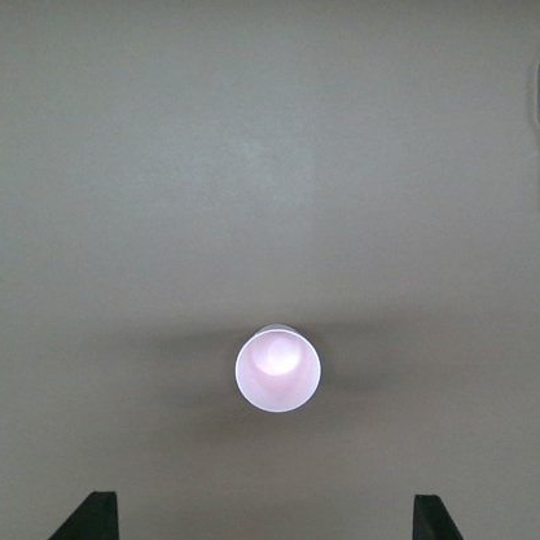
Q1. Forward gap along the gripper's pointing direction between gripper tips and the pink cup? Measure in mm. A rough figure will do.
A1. 363mm ahead.

